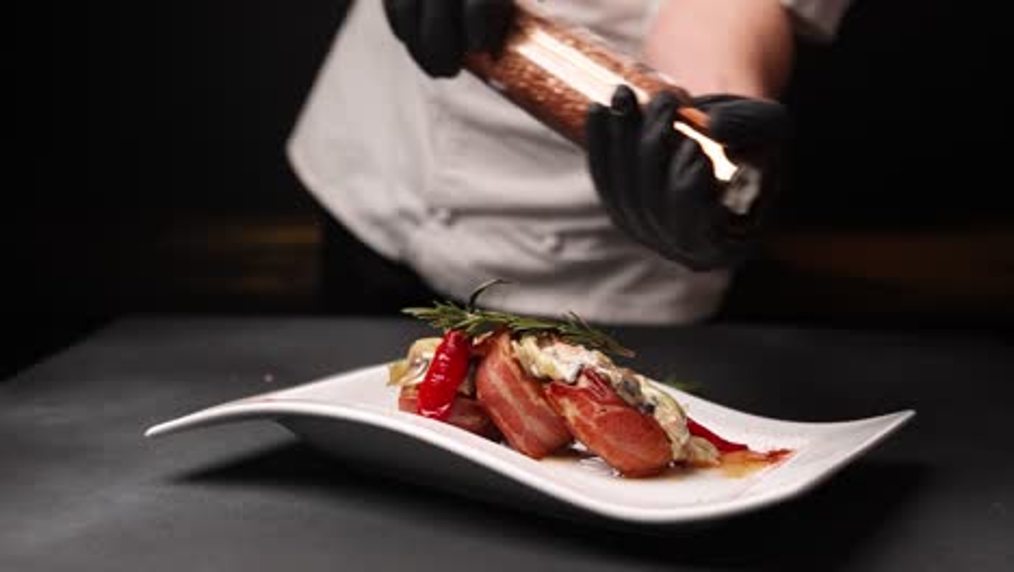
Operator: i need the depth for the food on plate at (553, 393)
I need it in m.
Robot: 1.009m or so.
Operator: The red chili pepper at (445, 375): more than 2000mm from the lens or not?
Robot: no
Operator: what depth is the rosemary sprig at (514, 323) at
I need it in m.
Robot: Close to 1.036m.
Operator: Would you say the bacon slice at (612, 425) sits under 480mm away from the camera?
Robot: no
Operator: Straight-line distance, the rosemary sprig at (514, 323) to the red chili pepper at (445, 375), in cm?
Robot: The distance is about 3.9cm.
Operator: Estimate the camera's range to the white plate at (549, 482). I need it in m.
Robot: I'd say 0.923m.
